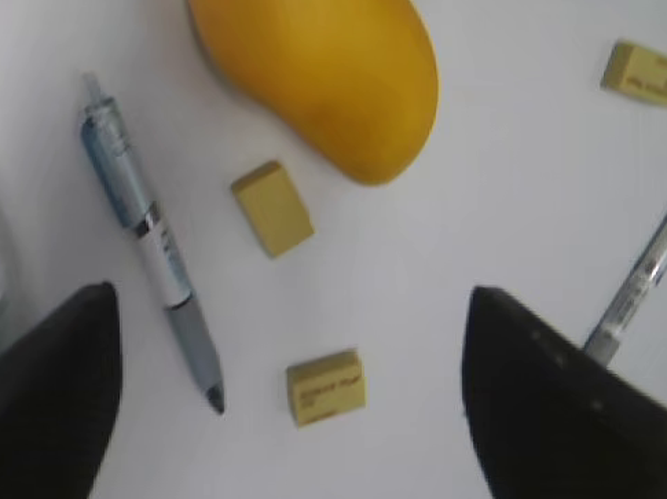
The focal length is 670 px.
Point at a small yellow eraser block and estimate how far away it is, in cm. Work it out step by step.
Location: (266, 193)
Edges: (254, 171), (294, 245)
Size in the image = √((294 − 254)² + (245 − 171)²) = 84 px
Real size ≈ 3.4 cm
Depth = focal length × real size / size in the image = 670 × 3.4 / 84 = 27.1 cm
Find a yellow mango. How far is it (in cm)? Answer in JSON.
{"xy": [305, 21], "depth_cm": 21.0}
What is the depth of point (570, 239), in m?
0.323
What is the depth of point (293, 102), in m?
0.223
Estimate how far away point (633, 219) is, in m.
0.332
